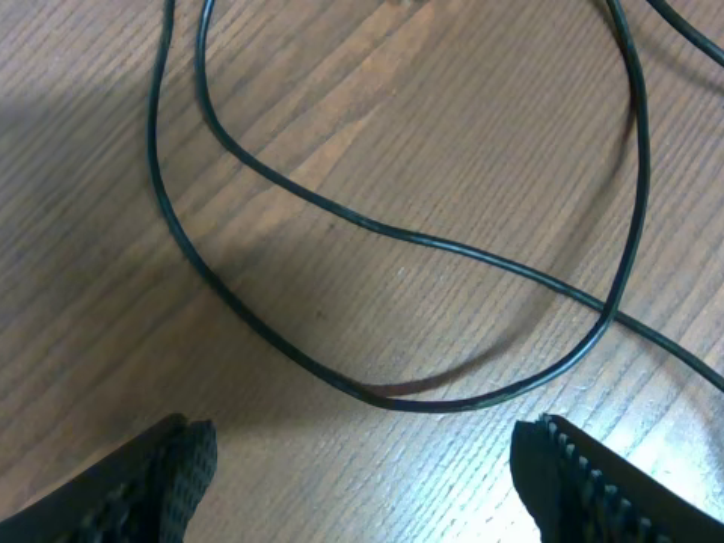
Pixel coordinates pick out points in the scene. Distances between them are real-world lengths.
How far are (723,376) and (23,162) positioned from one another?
1.059 feet

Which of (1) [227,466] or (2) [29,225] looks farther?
(2) [29,225]

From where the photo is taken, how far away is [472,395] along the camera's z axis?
20.1 centimetres

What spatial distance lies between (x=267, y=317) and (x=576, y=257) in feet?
0.446

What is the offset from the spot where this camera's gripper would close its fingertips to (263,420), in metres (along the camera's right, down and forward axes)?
(-0.040, 0.027, 0.107)

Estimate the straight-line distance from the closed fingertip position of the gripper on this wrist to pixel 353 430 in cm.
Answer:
10.9

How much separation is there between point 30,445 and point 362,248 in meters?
0.161

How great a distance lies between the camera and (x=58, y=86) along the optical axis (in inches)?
9.22

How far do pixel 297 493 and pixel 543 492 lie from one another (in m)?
0.131

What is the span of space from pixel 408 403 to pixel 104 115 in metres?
0.192

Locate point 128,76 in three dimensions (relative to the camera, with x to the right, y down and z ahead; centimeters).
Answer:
(-11.2, -9.4, 23.4)

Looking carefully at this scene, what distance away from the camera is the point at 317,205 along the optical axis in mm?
219

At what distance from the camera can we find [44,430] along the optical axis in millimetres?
203

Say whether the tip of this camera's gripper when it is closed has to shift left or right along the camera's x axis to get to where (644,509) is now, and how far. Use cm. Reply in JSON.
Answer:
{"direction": "right", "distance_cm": 3.6}

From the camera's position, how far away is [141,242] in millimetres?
218

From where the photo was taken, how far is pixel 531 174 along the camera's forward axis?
219 millimetres

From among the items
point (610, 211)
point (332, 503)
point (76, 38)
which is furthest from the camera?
point (76, 38)

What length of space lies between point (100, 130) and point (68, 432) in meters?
0.135

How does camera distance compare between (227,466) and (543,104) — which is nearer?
(227,466)

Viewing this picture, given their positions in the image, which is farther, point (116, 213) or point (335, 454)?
point (116, 213)

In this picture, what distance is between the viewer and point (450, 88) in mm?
229

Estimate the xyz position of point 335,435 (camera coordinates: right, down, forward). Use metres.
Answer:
(-0.011, 0.067, 0.200)

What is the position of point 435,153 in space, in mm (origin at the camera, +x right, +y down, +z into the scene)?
(33, -54, 223)

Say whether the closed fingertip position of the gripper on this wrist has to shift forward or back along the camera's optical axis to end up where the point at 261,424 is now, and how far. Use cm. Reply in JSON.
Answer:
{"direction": "forward", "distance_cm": 10.6}

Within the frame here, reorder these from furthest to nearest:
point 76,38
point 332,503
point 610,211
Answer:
1. point 76,38
2. point 610,211
3. point 332,503

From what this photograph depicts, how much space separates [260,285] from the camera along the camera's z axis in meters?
0.213

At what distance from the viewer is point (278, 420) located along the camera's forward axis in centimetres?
20.2
